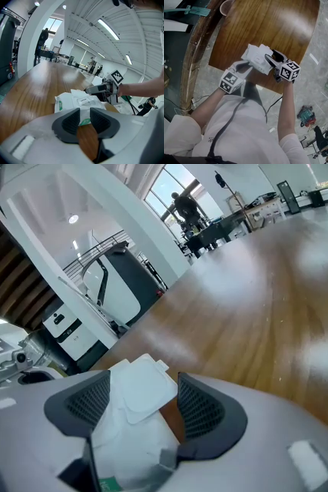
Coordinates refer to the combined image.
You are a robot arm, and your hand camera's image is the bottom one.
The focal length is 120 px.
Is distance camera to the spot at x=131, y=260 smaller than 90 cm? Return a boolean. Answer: false
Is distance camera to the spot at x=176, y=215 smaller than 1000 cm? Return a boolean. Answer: true
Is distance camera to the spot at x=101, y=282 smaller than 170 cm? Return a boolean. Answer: true
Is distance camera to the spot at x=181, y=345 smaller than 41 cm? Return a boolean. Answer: true
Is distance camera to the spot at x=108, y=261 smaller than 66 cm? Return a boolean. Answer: false
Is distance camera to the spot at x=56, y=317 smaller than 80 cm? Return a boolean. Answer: false
